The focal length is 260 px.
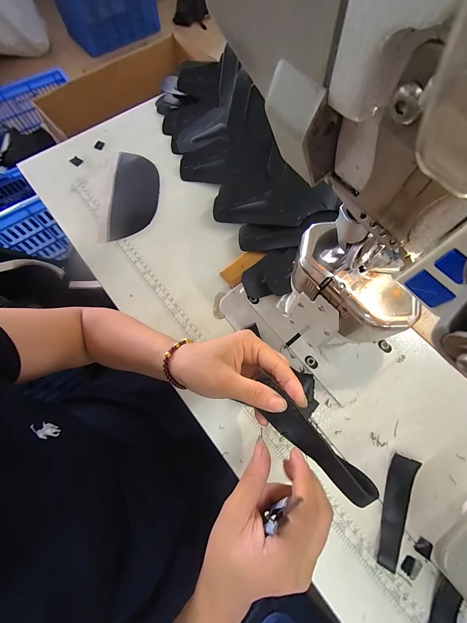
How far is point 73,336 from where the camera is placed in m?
0.319

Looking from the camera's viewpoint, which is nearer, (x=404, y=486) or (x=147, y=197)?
(x=404, y=486)

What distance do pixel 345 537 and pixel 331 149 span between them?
374mm

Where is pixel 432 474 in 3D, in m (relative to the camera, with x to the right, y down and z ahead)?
(0.227, 0.186, 0.301)

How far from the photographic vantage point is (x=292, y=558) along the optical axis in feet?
0.532

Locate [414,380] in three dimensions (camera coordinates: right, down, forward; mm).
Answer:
(225, 86, 327)

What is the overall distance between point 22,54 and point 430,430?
2.743m

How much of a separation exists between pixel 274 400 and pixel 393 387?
0.202 m

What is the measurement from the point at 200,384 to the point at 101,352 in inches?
6.66

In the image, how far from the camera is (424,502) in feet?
0.967

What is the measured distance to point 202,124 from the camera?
449 millimetres

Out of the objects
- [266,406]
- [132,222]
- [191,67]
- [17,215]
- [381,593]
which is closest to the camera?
[266,406]

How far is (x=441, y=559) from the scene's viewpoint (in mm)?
217

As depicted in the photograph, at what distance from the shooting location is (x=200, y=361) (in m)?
0.226

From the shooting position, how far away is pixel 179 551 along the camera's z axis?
383mm

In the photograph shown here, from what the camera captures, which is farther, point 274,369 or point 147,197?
point 147,197

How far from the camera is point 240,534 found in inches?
7.29

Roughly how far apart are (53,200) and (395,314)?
0.523 m

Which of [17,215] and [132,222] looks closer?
[132,222]

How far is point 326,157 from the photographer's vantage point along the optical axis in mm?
106

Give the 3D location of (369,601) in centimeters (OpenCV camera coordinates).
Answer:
(14.1, 30.0, 27.2)

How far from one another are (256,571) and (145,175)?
520mm

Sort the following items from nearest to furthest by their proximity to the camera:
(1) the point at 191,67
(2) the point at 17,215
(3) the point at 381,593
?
(3) the point at 381,593, (1) the point at 191,67, (2) the point at 17,215
